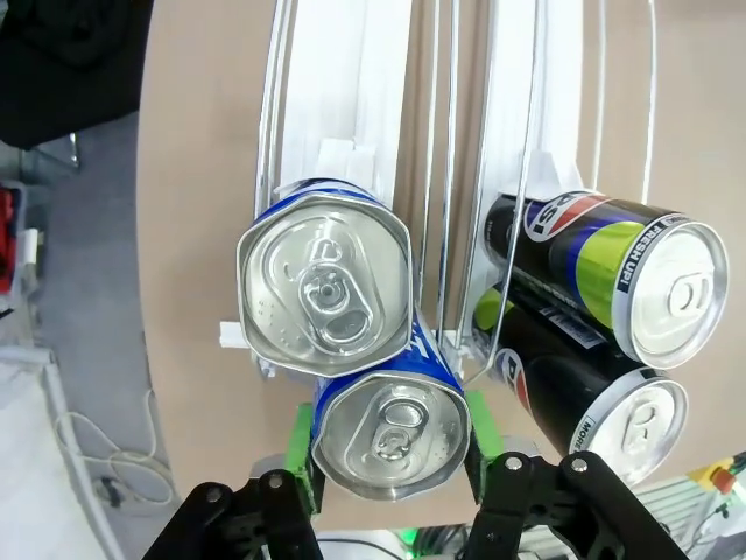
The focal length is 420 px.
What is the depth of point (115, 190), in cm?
103.9
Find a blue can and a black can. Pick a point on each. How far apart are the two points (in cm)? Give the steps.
Blue can: at (392, 422), depth ≈ 11.7 cm
Black can: at (597, 401), depth ≈ 13.5 cm
Gap across the image ≈ 7.6 cm
Depth gap = 13.5 − 11.7 = 1.8 cm
Distance = √(gap across the image² + depth gap²) = √(7.6² + 1.8²) = 7.8 cm
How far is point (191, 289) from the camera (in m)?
0.249
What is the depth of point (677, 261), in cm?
11.8
